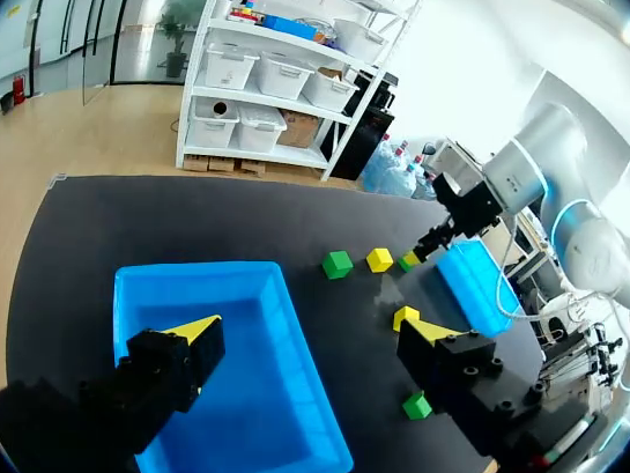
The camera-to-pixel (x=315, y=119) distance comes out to 159.8 cm.
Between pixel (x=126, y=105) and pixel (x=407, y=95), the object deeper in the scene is pixel (x=407, y=95).
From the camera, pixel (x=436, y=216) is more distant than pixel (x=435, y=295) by 23.9 cm.
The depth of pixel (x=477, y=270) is 53.7 cm.
